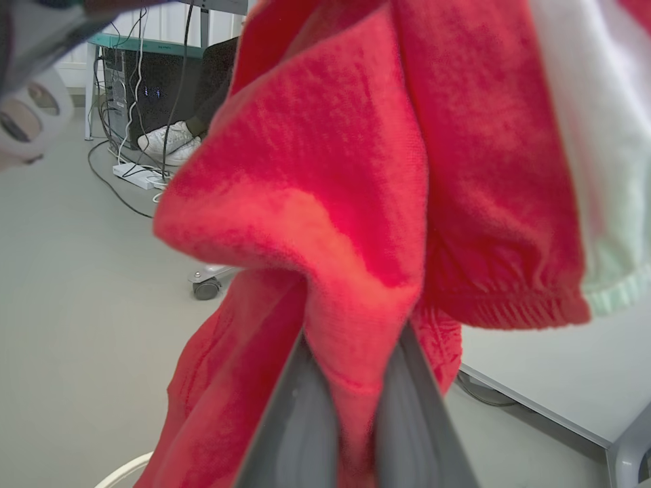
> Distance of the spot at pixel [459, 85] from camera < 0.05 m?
nope
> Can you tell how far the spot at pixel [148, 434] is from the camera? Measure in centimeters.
57.0 cm
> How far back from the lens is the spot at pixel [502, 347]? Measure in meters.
0.630 m
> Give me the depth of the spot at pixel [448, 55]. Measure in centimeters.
6.3 cm
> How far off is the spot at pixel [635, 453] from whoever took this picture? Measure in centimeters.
52.8 cm
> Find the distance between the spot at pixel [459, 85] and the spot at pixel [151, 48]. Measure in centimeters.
183.3 cm
